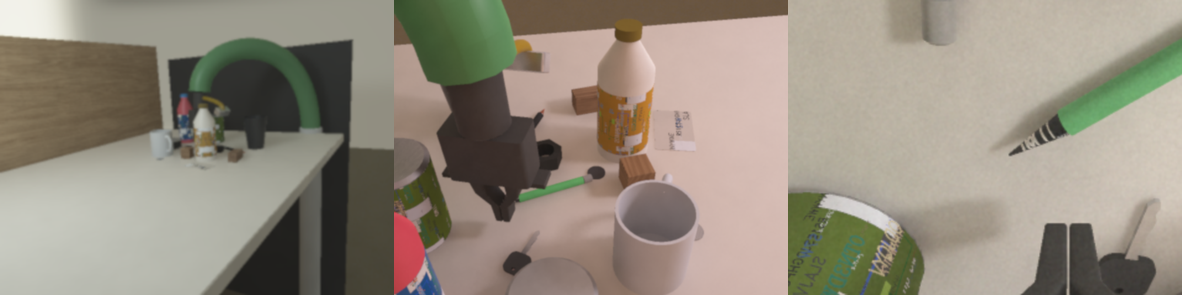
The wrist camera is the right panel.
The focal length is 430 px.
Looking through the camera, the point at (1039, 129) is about 14.5cm away.
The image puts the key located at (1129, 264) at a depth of 18.1cm.
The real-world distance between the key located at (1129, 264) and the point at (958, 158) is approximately 8.7cm.
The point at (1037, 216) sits 17.5cm from the camera.
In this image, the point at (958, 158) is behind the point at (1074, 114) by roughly 2.7cm.
